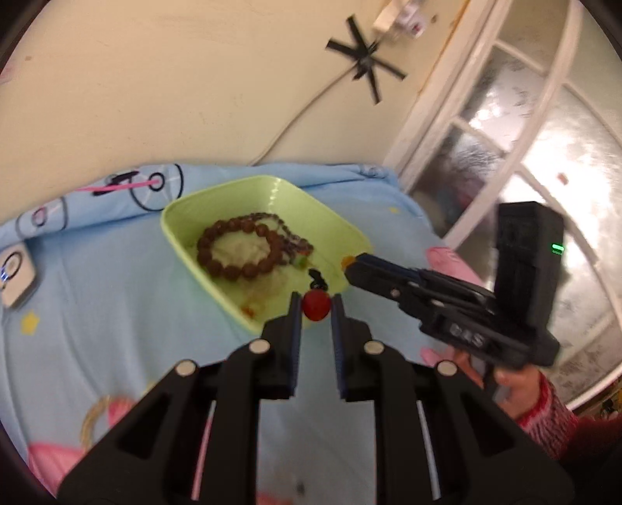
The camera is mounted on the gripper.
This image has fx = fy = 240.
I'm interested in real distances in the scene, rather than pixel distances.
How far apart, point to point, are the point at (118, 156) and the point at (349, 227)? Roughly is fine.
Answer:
The distance from the point at (118, 156) to the point at (349, 227) is 29 centimetres.
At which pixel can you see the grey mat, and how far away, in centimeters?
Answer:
I can't tell, because I don't see any grey mat.
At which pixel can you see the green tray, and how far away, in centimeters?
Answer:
(182, 249), 17 centimetres
